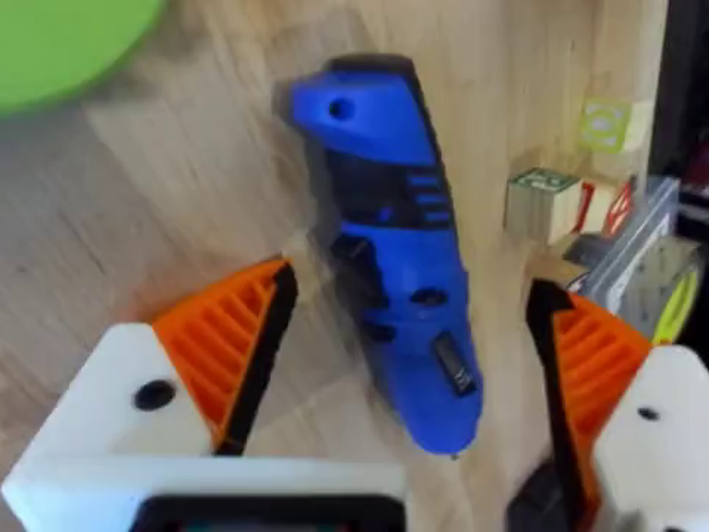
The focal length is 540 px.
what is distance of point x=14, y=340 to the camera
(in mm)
152 mm.

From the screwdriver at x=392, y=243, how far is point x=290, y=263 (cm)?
3.7 cm.

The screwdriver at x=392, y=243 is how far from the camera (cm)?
18.9 cm.

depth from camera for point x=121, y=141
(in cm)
15.0 cm.

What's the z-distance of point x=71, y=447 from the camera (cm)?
13.6 cm.

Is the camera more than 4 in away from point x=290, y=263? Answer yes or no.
Yes.

